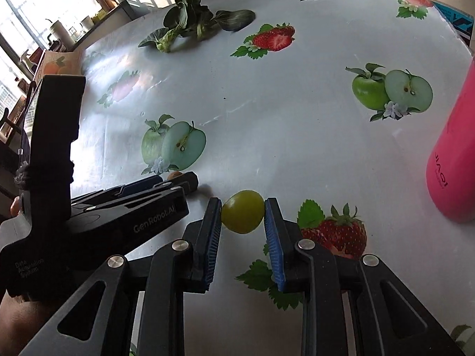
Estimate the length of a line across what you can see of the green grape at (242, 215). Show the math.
Real span ≈ 2.4 cm
Endpoints: (242, 190), (242, 234)
Span in pixels = 234 − 190 = 44 px
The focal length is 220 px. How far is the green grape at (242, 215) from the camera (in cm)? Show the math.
Distance = focal length × real span / span in pixels = 220 × 2.4 / 44 = 12.0 cm
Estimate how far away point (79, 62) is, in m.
0.411
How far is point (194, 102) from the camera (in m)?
0.259
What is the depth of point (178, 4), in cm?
32.2
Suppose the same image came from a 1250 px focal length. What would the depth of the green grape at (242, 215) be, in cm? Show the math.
Distance = focal length × real span / span in pixels = 1250 × 2.4 / 44 = 68.2 cm
